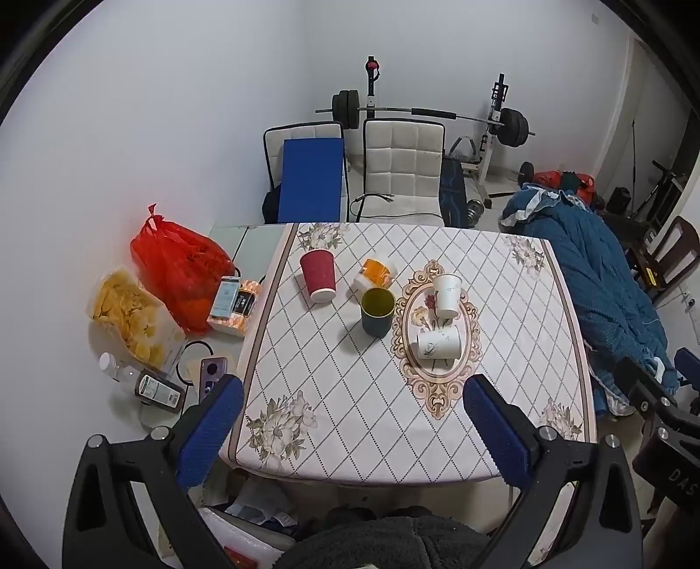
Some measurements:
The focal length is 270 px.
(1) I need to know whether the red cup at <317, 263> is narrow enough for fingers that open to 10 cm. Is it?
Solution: Yes
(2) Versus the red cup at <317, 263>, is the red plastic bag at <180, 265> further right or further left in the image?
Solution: left
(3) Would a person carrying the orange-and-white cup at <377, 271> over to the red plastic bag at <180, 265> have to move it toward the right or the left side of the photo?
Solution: left
